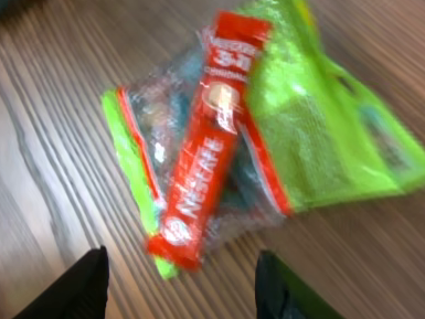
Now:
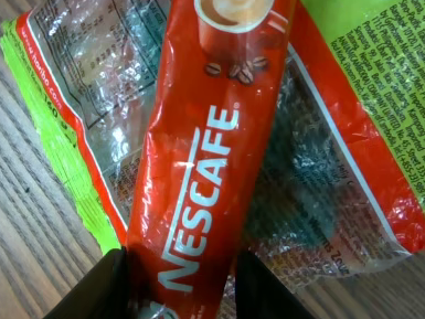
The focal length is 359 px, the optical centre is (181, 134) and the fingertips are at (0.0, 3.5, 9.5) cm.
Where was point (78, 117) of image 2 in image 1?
[142, 138]
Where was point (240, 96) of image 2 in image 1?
[221, 136]
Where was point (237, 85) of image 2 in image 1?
[220, 132]
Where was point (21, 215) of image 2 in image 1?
[97, 191]
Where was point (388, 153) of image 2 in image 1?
[275, 170]
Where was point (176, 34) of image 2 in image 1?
[191, 109]
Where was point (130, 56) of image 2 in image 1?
[172, 116]
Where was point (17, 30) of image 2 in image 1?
[115, 94]
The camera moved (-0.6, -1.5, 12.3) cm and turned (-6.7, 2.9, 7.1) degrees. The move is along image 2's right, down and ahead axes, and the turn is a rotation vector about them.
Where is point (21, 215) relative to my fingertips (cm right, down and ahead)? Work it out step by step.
In image 1: (97, 191)
Lens distortion: small
Without the rotation = (97, 191) rotated by (6.7, -2.9, -7.1) degrees = (84, 160)
Parallax in x = 84 - 21 = 63 px
Pixels from centre = 84 - 181 = -97 px
Depth = (focal length * move right - pixels from centre * move ahead) / parallax = (359 * (-0.6) - (-97) * 12.3) / 63 = (-215.4 - (-1193.1)) / 63 = 977.7 / 63 = 15.5 cm
Right of the camera = (x - centre x) * depth / focal length = (21 - 181) * 15.5 / 359 = -6.9 cm
Down from the camera = (y - centre y) * depth / focal length = (215 - 134) * 15.5 / 359 = 3.5 cm
Offset = (right, down, depth) - fingertips = (-6.9, 3.5, 15.5) - (0.0, 3.5, 9.5) = (-6.9, 0.0, 6.0) cm
Would the fingertips close on that exact spot? no
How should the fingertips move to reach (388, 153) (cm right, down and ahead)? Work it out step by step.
In image 1: (275, 170)
Lens distortion: small
Without the rotation = (275, 170) rotated by (6.7, -2.9, -7.1) degrees = (257, 117)
Parallax in x = 257 - 388 = -131 px
Pixels from centre = 257 - 181 = 76 px
Depth = (focal length * move right - pixels from centre * move ahead) / parallax = (359 * (-0.6) - 76 * 12.3) / (-131) = (-215.4 - 934.8) / (-131) = -1150.2 / (-131) = 8.8 cm
Right of the camera = (x - centre x) * depth / focal length = (388 - 181) * 8.8 / 359 = 5.1 cm
Down from the camera = (y - centre y) * depth / focal length = (153 - 134) * 8.8 / 359 = 0.5 cm
Offset = (right, down, depth) - fingertips = (5.1, 0.5, 8.8) - (0.0, 3.5, 9.5) = (5.1, -3.0, -0.7) cm
Would the fingertips close on that exact spot? no
